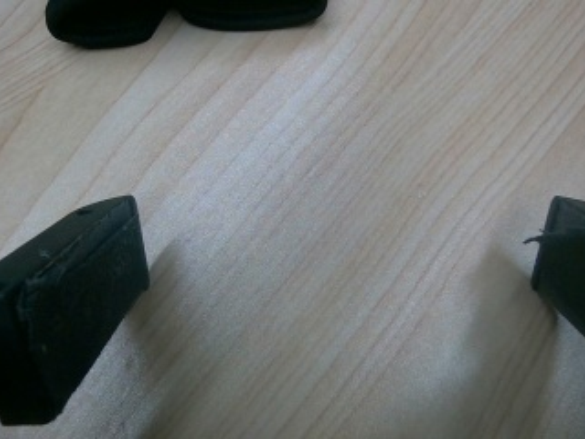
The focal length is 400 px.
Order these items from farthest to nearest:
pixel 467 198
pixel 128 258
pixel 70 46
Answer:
pixel 70 46 → pixel 467 198 → pixel 128 258

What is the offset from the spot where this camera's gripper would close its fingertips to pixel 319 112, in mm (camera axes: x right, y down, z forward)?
(-8, -33, 3)

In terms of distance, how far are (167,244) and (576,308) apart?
0.296ft

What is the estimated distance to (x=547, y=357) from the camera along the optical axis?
8.7 cm

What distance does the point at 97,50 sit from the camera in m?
0.125

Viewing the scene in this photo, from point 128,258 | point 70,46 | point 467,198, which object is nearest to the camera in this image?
point 128,258

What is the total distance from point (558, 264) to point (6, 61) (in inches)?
6.29

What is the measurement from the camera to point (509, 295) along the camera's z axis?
0.303ft

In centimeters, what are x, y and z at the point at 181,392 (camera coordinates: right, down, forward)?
(-2.4, 3.8, 8.7)

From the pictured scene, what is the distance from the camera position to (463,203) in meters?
0.102

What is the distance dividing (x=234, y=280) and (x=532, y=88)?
10.3cm

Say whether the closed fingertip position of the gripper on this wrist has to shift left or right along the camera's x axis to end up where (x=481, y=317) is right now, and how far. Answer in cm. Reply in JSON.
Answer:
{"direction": "right", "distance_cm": 2.9}

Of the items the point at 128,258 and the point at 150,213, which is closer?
the point at 128,258

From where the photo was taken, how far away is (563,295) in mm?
76

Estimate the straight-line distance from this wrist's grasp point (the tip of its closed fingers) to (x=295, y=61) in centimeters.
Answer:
5.4

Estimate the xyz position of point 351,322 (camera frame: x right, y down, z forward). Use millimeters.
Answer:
(14, 24, 91)

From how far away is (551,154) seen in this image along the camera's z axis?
0.349ft

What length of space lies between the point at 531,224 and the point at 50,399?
0.107m

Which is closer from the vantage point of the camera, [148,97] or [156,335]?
[156,335]

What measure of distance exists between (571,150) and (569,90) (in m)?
0.022

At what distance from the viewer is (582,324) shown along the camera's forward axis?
0.234ft

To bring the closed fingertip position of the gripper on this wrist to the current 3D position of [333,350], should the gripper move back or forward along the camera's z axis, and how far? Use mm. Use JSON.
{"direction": "back", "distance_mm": 22}

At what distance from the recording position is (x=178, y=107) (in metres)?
0.116

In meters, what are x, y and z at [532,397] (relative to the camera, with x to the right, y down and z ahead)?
(0.053, 0.039, 0.084)

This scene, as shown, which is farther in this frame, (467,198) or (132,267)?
(467,198)

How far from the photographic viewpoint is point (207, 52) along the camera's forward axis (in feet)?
0.406

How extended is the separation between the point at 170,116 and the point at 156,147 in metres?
0.011
